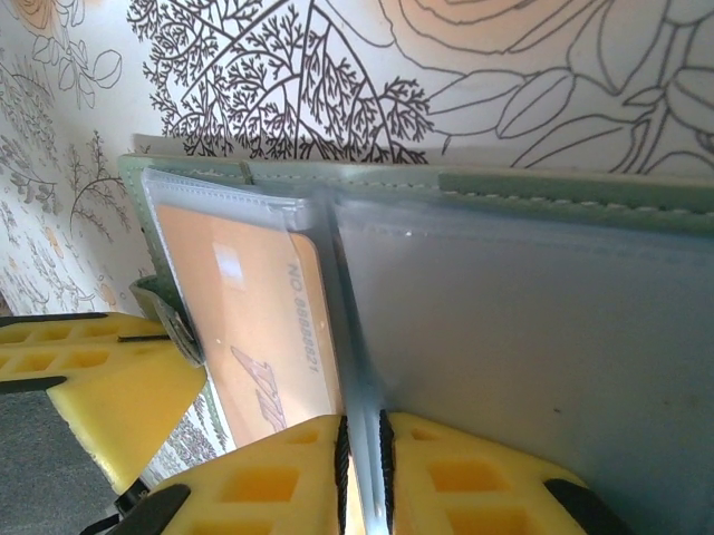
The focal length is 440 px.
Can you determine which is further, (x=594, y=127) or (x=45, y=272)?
(x=45, y=272)

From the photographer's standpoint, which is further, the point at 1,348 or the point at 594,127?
the point at 1,348

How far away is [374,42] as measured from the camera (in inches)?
2.53

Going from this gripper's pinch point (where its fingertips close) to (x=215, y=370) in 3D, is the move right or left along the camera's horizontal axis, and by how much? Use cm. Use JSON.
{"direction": "left", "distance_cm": 4.4}

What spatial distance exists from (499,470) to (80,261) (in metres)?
0.214

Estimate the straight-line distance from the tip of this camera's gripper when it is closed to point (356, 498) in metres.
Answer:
0.028

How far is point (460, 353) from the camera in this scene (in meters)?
0.071

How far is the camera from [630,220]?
0.162 ft

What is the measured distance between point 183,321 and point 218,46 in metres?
0.078

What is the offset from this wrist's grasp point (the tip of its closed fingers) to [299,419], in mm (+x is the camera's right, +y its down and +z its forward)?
(-16, 1, 12)

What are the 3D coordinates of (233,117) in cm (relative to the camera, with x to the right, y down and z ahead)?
(-2.7, -3.2, 9.2)

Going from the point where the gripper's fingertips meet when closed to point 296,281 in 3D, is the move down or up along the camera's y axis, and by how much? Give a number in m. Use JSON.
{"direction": "up", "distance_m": 0.033}

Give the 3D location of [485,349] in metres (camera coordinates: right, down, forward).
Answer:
(0.019, 0.013, 0.068)

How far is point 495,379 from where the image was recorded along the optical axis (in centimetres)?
6.9

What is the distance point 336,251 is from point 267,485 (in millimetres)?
41

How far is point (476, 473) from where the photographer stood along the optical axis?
71 millimetres

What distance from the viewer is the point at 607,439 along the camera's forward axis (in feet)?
0.199

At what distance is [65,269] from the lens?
235 mm

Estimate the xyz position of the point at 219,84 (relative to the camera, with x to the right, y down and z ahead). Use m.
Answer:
(-0.030, -0.038, 0.091)

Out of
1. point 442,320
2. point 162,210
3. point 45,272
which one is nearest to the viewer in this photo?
point 442,320

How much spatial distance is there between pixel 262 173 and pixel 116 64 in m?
0.060

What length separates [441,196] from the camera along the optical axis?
0.064 metres

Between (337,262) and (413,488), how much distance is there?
1.54 inches

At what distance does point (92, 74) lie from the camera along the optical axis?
12.5 cm

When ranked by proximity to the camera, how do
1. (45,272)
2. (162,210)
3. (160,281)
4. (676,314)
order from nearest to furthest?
(676,314) → (162,210) → (160,281) → (45,272)

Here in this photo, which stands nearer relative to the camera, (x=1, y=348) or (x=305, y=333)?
(x=305, y=333)
